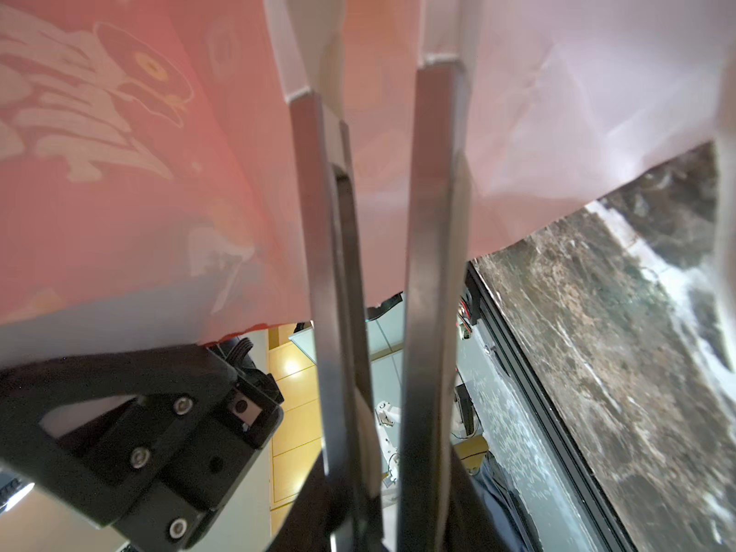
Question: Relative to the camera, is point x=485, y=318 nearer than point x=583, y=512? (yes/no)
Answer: no

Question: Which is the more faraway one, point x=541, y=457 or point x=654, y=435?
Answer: point x=541, y=457

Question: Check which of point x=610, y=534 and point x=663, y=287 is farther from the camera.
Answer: point x=610, y=534

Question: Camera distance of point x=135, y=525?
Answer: ~132 millimeters

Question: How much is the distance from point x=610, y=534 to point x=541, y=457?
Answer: ~78 millimeters

